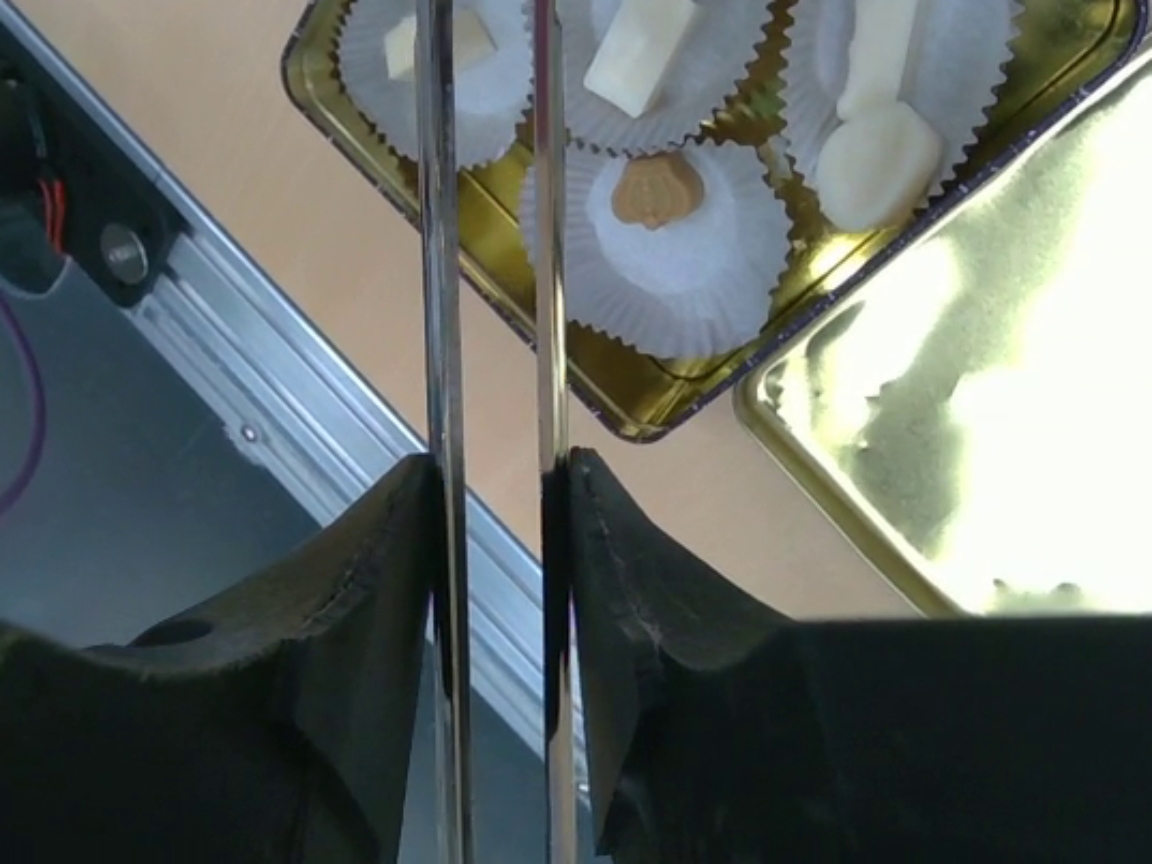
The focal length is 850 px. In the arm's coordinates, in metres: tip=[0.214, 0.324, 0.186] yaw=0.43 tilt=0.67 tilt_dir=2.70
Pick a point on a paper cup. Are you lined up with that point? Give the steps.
Paper cup: at (496, 86)
Where the gripper would land if lowered straight down: (713, 279)
Offset right in the picture ~ -0.072 m
Offset up in the picture ~ 0.055 m
Picture right, in the arm's axes = (cos(yaw), sin(yaw)) = (cos(0.43), sin(0.43)) = (0.909, 0.417)
Picture up, in the arm's axes = (-sin(yaw), cos(yaw)) = (-0.417, 0.909)
Move = offset right * picture right + offset up * picture up = -0.072 * (0.909, 0.417) + 0.055 * (-0.417, 0.909) = (-0.088, 0.020) m
Target = tip + move = (0.214, 0.324) + (-0.088, 0.020) = (0.126, 0.344) m
Distance to move = sqrt((-0.088)**2 + 0.020**2) = 0.090 m
Lined up (within 0.02 m)? 0.090 >= 0.02, so no
